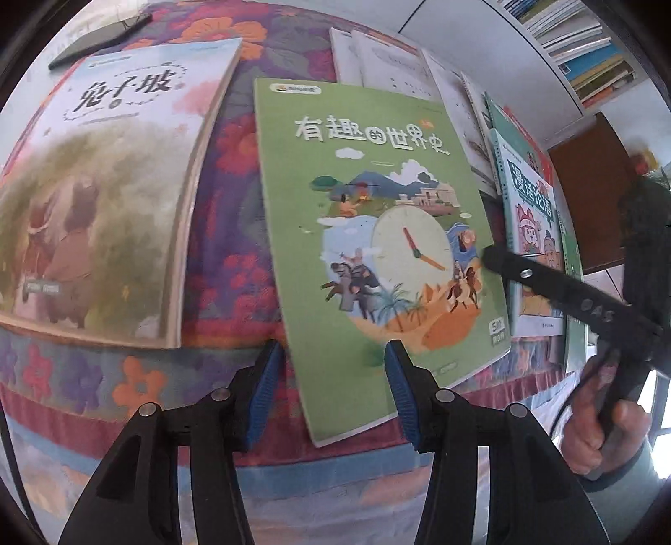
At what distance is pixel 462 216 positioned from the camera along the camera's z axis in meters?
0.162

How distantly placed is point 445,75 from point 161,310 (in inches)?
14.54

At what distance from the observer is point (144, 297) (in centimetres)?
8.9

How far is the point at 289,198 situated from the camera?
0.123 meters

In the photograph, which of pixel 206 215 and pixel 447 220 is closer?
pixel 206 215

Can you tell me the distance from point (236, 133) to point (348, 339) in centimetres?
13.0

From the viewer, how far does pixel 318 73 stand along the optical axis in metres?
0.162

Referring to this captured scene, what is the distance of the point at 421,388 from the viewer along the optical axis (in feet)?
0.257

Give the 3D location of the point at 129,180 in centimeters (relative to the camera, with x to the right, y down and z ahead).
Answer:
(-9.9, -4.8, 8.9)

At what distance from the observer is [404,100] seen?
0.551ft

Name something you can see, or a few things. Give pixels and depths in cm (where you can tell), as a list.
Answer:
- painted cover (105, 201)
- flowered tablecloth (235, 167): 12.1 cm
- brown chair (587, 188)
- black phone (98, 40)
- bookshelf (587, 45)

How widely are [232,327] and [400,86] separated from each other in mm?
243

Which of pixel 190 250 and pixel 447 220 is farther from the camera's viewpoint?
pixel 447 220

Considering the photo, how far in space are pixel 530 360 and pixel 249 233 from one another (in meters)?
0.267

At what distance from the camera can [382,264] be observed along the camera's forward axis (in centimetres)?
13.3

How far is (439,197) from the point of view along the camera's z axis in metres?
0.156

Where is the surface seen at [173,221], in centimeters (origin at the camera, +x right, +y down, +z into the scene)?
(-7.3, -2.6, 9.9)

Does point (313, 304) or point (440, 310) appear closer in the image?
point (313, 304)
